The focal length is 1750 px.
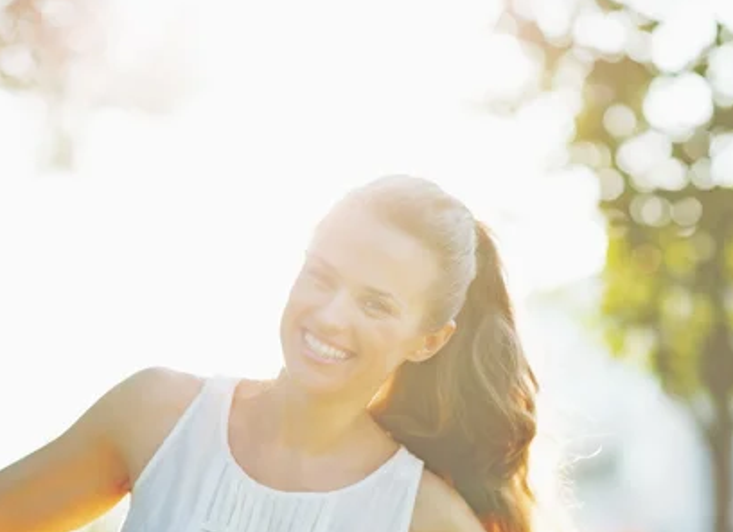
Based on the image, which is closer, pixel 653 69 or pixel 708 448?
pixel 653 69

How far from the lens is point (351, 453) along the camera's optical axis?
11.7 ft

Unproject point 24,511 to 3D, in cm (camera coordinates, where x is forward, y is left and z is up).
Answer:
(332, 65, -47)

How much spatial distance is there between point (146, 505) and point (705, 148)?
5.91 metres

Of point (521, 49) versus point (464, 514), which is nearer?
point (464, 514)

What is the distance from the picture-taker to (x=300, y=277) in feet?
10.8

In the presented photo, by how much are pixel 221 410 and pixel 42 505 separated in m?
0.40

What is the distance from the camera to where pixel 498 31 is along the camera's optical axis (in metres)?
7.91

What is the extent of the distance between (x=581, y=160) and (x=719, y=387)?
142 inches

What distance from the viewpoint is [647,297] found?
1257 centimetres

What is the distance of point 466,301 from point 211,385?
0.62 m

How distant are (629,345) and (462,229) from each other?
10180mm

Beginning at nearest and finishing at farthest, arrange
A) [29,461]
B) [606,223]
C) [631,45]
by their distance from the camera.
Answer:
[29,461], [631,45], [606,223]

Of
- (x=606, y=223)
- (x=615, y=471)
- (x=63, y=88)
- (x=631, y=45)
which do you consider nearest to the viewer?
(x=63, y=88)

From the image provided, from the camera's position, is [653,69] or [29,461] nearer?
[29,461]

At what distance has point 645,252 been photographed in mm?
9291

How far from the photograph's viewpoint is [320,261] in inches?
130

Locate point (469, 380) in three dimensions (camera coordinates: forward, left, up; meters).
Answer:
(3.78, -0.22, -0.25)

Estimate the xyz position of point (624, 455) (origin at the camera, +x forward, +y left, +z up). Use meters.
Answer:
(70.60, -10.41, -7.65)

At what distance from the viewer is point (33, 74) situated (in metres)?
6.53

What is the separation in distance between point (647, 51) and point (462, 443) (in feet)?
14.8

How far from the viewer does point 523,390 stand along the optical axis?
3.84m

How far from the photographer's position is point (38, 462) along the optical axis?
3.32 meters
